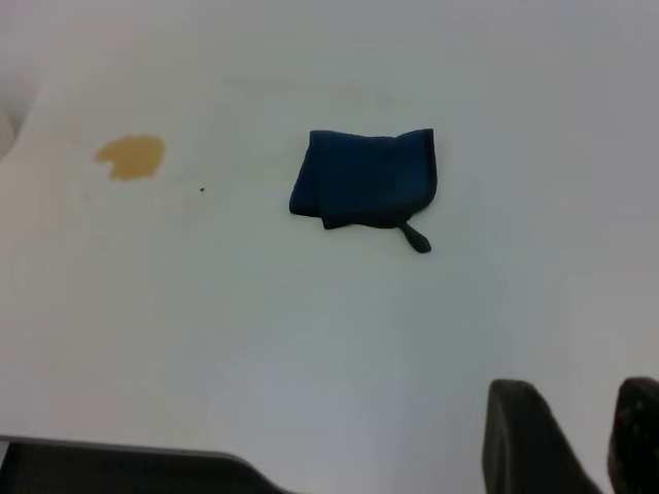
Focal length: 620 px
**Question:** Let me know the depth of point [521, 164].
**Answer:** 0.603 meters.

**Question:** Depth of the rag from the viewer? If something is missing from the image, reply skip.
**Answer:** 0.580 meters.

